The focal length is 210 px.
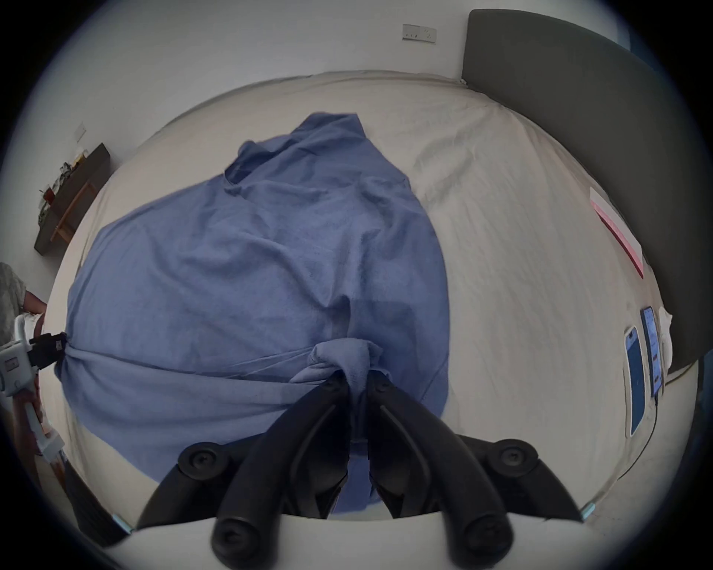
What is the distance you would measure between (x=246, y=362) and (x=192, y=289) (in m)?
0.088

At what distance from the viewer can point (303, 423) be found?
64mm

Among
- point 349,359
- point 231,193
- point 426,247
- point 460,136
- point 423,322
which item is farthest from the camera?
point 460,136

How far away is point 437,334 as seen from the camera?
0.130 metres

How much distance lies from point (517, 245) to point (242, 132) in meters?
0.499

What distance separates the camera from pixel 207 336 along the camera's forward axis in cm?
13.3

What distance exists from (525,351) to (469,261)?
87mm

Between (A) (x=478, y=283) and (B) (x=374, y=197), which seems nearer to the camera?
(A) (x=478, y=283)

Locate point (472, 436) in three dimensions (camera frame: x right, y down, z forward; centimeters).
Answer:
(7.6, 9.9, 10.1)

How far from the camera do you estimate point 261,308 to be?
0.142 m

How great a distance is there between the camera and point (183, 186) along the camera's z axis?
0.242m

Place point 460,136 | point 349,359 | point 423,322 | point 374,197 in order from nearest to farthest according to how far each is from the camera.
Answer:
point 349,359 < point 423,322 < point 374,197 < point 460,136

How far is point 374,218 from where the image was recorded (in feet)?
0.567

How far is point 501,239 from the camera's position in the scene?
0.557ft

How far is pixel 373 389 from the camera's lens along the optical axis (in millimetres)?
88

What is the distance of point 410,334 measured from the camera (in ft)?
0.427

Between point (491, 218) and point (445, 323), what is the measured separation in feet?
0.430

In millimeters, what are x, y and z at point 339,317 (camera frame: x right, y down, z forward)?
(-11, 21, 137)

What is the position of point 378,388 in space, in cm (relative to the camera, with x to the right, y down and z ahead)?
(1.0, 4.6, 8.8)

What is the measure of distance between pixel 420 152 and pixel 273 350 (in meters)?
0.282

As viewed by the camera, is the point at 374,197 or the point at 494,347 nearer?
the point at 494,347

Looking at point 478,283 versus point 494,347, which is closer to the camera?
point 494,347

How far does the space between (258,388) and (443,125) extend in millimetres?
454
